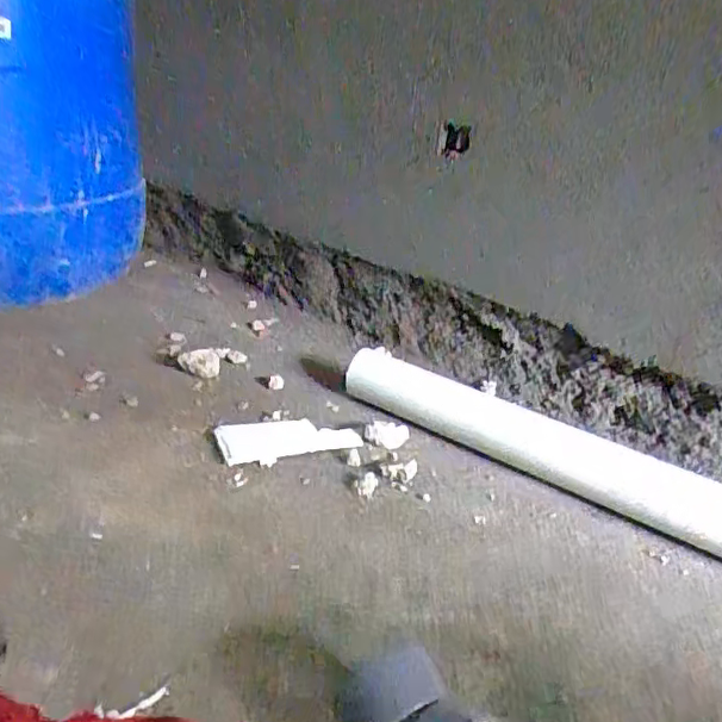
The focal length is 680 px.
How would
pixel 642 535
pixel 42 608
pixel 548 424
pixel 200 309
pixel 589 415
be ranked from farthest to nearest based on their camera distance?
pixel 200 309
pixel 589 415
pixel 548 424
pixel 642 535
pixel 42 608

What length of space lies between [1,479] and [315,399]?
54.4 centimetres

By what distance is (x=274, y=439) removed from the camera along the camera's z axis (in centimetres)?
109.5

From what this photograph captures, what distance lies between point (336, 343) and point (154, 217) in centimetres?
65.1

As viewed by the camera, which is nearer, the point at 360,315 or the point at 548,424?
the point at 548,424

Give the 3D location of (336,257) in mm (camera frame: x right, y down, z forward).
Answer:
(-52, -221, 1460)

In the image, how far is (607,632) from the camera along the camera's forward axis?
766mm

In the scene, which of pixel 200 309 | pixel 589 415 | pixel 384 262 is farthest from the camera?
pixel 200 309

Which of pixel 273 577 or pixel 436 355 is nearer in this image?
pixel 273 577

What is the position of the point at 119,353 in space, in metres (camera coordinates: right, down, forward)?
(-0.462, -0.015, 1.302)

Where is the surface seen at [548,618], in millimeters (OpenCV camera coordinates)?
(208, 286, 754)

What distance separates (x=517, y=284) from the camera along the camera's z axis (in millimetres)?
1229

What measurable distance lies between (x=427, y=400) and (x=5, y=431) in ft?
2.304

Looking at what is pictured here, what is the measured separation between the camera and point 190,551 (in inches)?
33.29

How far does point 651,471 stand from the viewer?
101.2 centimetres

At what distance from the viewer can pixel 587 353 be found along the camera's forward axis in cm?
121.9

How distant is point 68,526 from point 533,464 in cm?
69.1

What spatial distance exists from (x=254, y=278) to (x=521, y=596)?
3.663 ft

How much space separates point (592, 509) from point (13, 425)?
0.925 meters

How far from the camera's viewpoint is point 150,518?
883 millimetres

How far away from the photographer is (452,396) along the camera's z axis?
3.924 feet

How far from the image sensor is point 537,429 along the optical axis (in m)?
1.111

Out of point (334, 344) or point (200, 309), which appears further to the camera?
point (200, 309)
